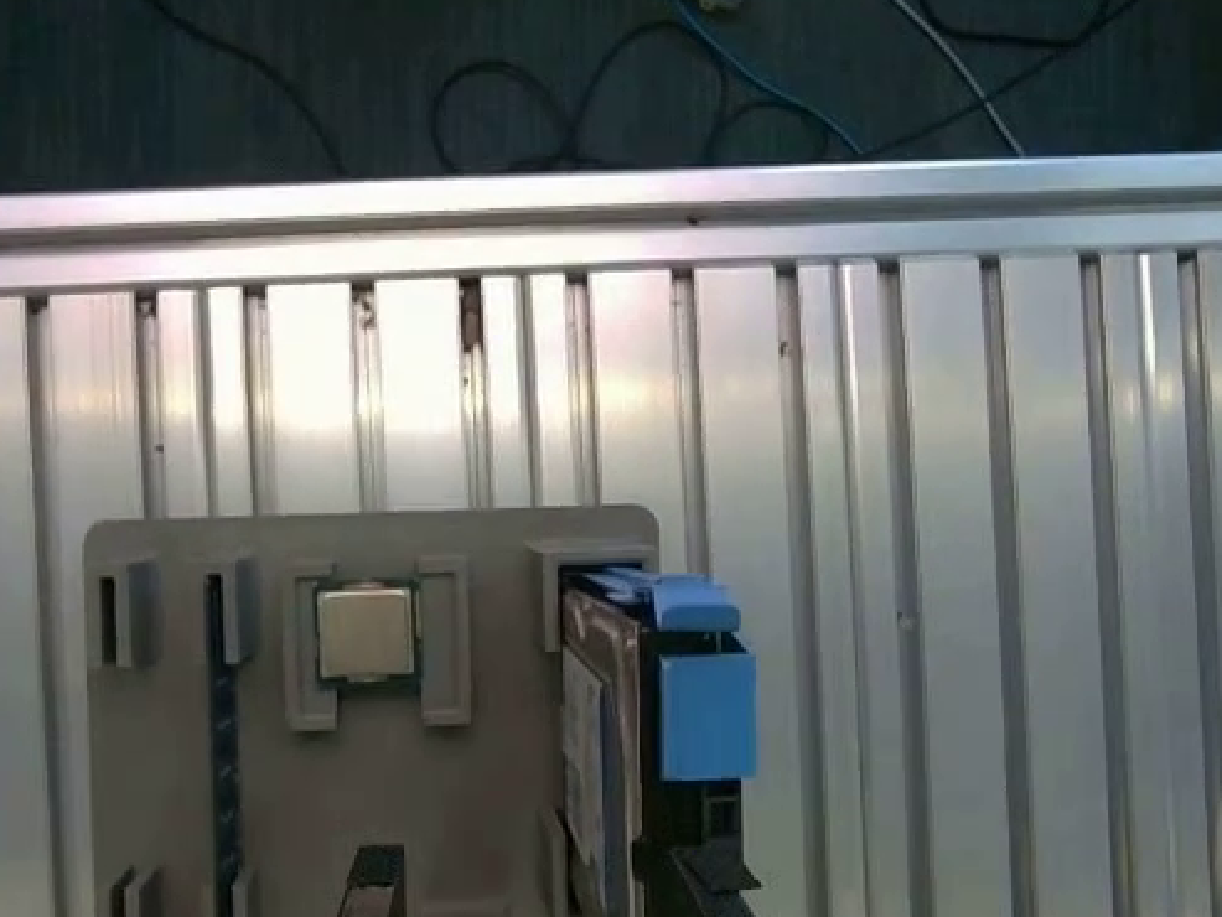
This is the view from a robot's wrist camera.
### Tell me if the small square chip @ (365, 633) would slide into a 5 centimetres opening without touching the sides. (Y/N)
Y

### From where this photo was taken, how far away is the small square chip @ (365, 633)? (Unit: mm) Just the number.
341

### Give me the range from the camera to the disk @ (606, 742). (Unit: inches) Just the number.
9.8

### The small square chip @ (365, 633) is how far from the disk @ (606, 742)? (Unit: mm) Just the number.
118

